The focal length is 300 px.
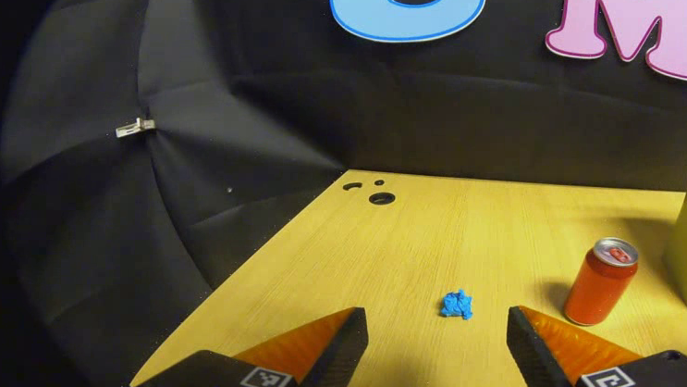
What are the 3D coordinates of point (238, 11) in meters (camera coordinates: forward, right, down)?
(0.529, -0.279, -0.445)

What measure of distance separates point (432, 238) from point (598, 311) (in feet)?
0.935

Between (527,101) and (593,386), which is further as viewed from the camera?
(527,101)

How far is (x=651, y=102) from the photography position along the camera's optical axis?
0.305 metres

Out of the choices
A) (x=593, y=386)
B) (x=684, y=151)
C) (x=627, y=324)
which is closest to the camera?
(x=593, y=386)

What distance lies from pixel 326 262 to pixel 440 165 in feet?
1.168

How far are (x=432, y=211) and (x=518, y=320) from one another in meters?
0.422

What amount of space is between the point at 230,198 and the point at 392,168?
413mm

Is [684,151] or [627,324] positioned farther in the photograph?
[684,151]

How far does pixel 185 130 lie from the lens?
0.621 meters

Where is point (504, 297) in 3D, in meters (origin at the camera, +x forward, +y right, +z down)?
(0.309, 0.190, 0.152)

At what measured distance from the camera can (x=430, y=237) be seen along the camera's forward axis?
0.456 m

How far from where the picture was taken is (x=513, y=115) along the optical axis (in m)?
0.472

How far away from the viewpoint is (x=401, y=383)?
233 mm

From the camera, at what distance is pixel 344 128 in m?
0.644

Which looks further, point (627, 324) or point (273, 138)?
point (273, 138)

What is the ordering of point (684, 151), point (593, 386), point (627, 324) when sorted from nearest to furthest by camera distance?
point (593, 386), point (627, 324), point (684, 151)

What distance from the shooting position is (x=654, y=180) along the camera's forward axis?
395mm

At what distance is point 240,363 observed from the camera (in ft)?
0.298

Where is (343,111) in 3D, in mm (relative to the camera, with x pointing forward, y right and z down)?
(614, -6, -196)

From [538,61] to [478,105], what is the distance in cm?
15.0

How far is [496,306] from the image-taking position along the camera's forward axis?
29.9 centimetres

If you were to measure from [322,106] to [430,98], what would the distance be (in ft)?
0.767
